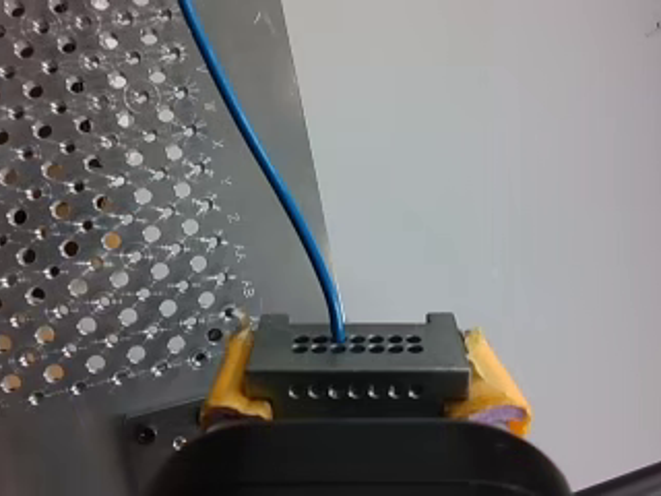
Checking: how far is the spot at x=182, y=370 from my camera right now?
Roughly 32.8 cm from the viewpoint.
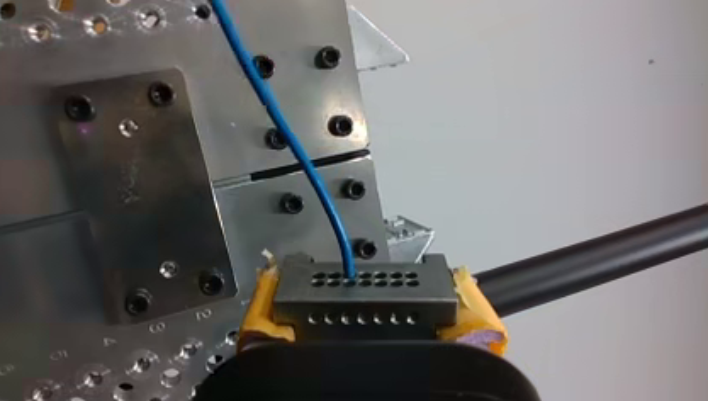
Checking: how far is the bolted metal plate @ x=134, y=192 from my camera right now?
Roughly 20.8 cm from the viewpoint.
